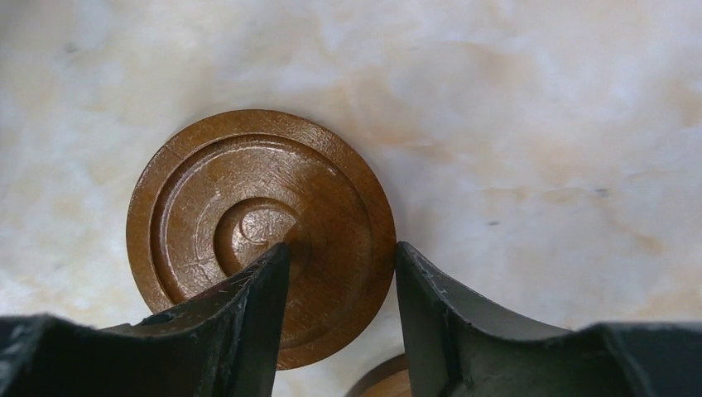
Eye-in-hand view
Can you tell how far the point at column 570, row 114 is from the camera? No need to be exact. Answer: 14 cm.
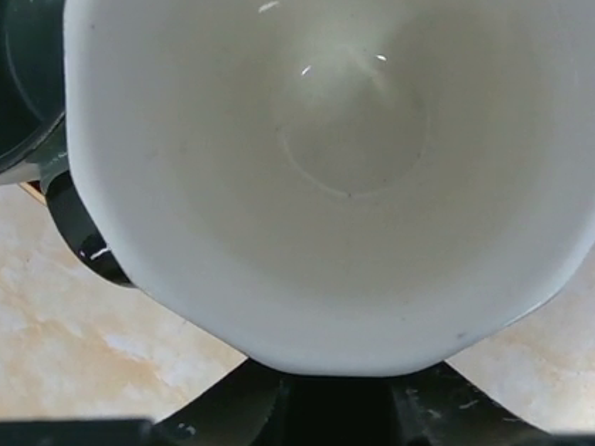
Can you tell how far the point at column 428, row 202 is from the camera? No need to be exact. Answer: 11 cm.
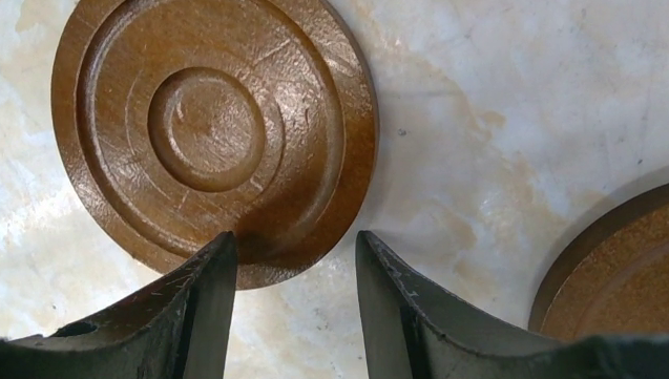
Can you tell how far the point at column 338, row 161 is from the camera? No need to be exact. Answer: 14 cm.
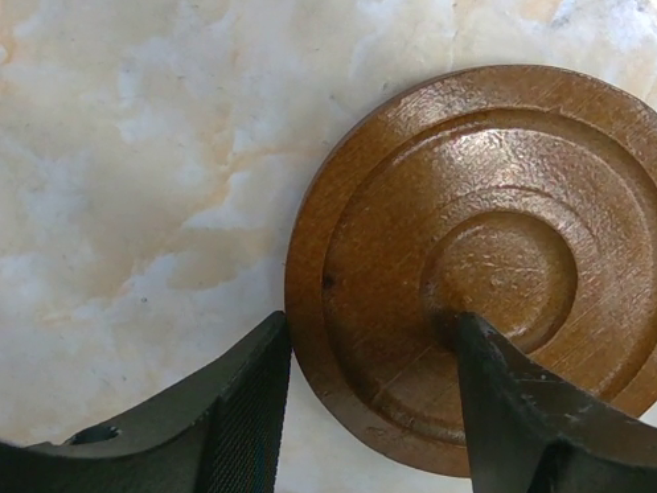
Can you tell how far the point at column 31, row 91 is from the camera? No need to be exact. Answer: 14 cm.
